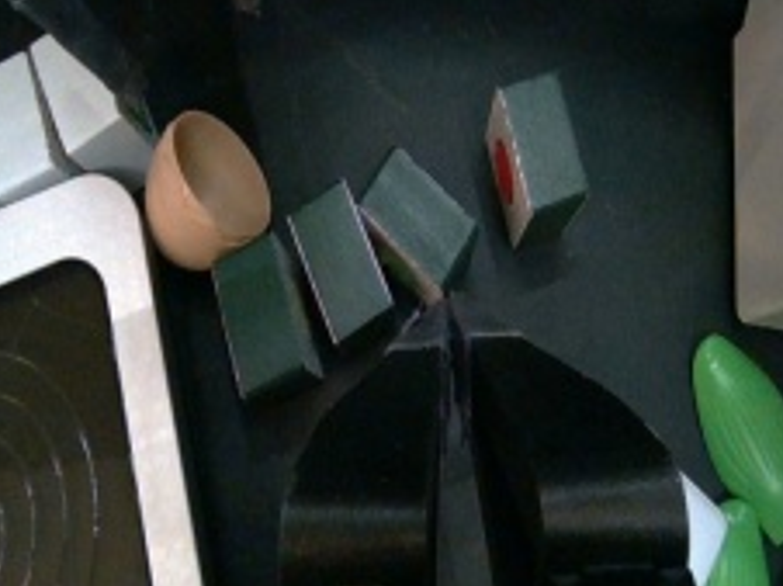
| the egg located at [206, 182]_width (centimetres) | 4.2 |
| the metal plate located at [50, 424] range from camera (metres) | 0.170 |
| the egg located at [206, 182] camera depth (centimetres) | 18.7 |
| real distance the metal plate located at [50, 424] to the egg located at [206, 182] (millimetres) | 75 |
